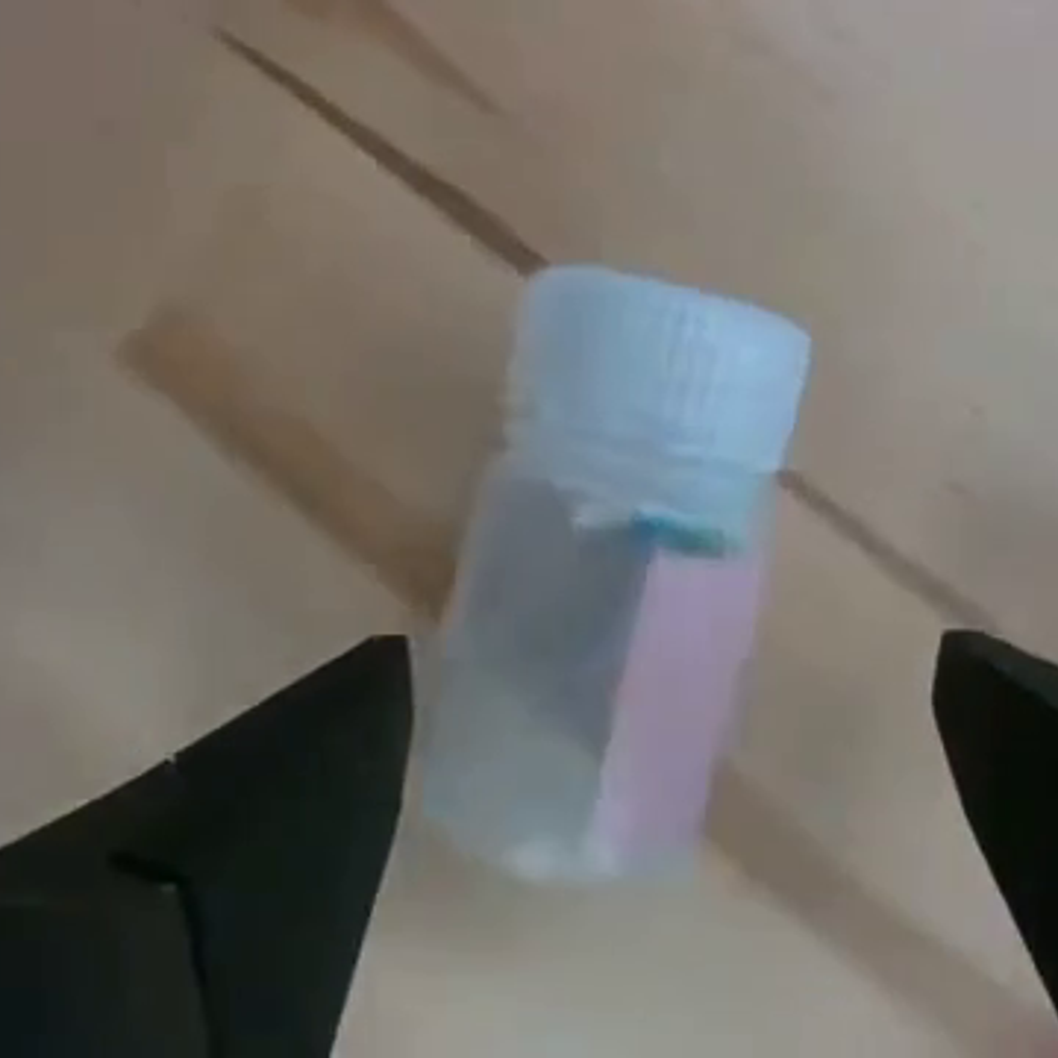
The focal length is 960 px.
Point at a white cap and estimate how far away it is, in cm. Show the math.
Pixel: (659, 368)
Edge pixels: (513, 364), (791, 428)
Span in the image = sqrt((791 - 513)**2 + (428 - 364)**2) = 285 px
True span ~ 3.4 cm
Depth = focal length * true span / span in the image = 960 * 3.4 / 285 = 11.5 cm
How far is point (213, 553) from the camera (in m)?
0.13
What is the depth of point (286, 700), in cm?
8.5
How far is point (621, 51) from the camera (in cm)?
11.9
